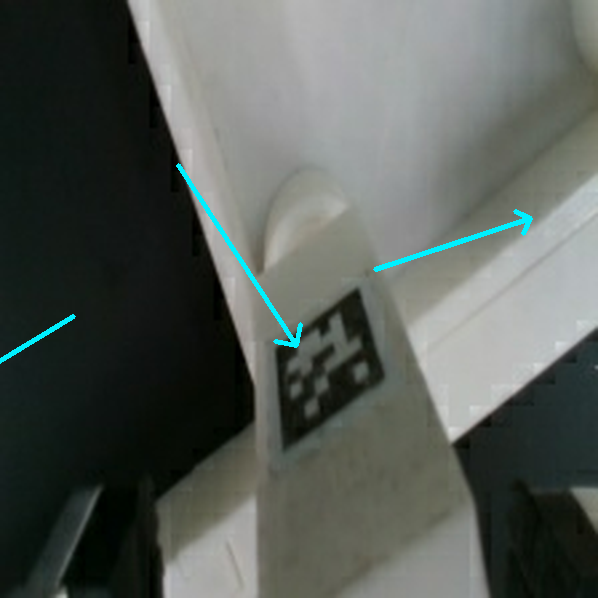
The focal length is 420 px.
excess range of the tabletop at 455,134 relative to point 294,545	0.08 m
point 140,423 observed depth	0.16 m
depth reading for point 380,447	0.07 m
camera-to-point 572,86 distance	0.14 m
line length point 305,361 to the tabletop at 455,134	0.09 m
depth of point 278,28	0.14 m
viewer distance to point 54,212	0.15 m
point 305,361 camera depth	0.08 m
